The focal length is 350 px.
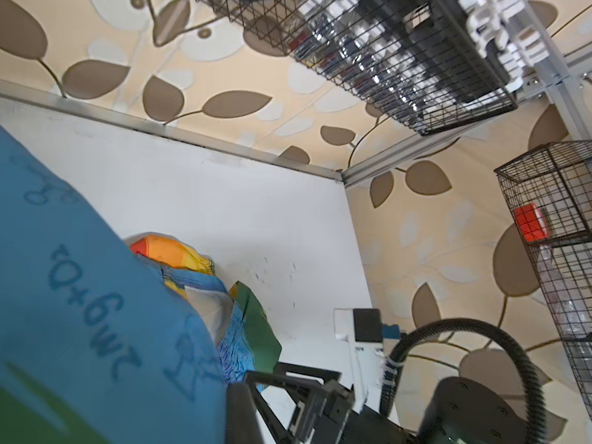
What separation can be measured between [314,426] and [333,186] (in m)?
0.579

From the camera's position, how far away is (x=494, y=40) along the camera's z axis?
0.302 metres

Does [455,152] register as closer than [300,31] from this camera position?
No

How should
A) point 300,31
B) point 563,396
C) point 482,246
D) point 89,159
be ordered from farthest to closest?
point 482,246 → point 563,396 → point 89,159 → point 300,31

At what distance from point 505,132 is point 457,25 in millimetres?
569

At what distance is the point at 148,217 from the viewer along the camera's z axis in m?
0.469

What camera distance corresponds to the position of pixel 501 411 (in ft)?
1.015

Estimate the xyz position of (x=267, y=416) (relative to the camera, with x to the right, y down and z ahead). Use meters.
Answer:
(-0.031, 0.173, 0.337)

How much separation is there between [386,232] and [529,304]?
28.0 cm

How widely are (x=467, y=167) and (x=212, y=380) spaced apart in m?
0.796

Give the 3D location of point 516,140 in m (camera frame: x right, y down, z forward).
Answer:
(0.389, -0.143, 0.731)

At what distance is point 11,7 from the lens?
0.305m

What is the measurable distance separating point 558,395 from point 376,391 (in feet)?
1.507

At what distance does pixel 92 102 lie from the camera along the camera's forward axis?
1.523 ft

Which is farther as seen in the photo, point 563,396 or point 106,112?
point 563,396

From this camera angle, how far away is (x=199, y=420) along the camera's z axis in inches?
2.71

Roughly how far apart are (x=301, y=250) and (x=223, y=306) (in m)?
0.229

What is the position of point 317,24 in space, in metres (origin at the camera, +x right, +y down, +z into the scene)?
(0.012, -0.126, 0.240)

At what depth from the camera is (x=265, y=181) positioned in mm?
679

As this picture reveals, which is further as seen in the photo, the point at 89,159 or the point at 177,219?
the point at 177,219

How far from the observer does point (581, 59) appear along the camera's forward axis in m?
0.650

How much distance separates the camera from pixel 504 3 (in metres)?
0.267

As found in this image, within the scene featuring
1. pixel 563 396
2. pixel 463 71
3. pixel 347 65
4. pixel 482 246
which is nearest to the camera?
pixel 347 65
